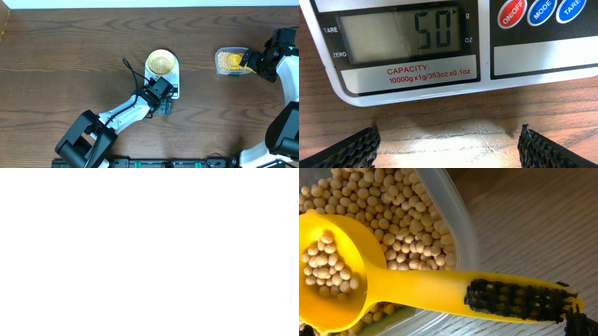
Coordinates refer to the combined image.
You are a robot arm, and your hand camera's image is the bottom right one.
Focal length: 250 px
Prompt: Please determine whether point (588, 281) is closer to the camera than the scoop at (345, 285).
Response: No.

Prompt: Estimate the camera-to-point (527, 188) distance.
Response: 6.9 inches.

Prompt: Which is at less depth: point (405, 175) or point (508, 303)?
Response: Point (508, 303).

